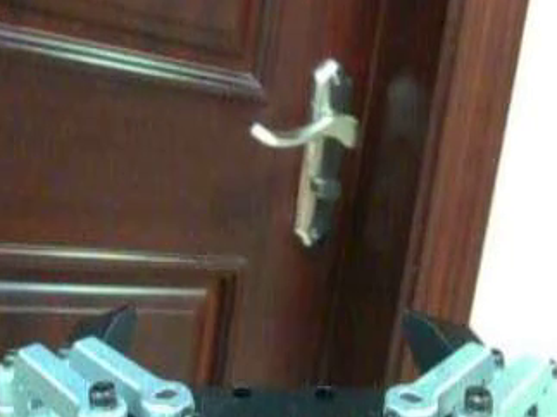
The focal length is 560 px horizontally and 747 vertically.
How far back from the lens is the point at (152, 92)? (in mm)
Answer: I'd estimate 481mm.
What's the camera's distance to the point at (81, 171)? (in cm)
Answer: Roughly 46.7cm.
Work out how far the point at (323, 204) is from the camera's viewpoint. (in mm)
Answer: I'd say 571mm.
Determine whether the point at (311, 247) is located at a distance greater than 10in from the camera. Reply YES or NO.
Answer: YES
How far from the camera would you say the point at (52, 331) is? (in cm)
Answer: That's 48.7cm.
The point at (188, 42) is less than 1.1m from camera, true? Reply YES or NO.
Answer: YES
